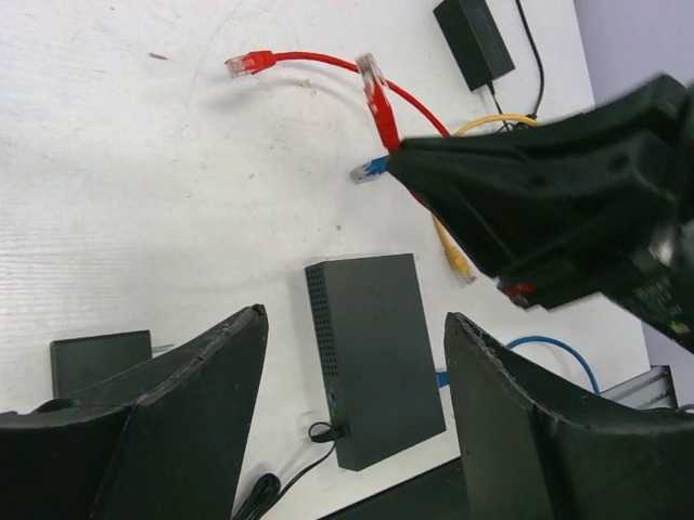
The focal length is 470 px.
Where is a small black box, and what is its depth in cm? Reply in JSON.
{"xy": [363, 289], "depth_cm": 37.8}
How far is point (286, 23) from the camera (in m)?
0.41
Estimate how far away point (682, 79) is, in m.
0.73
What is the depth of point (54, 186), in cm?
27.9
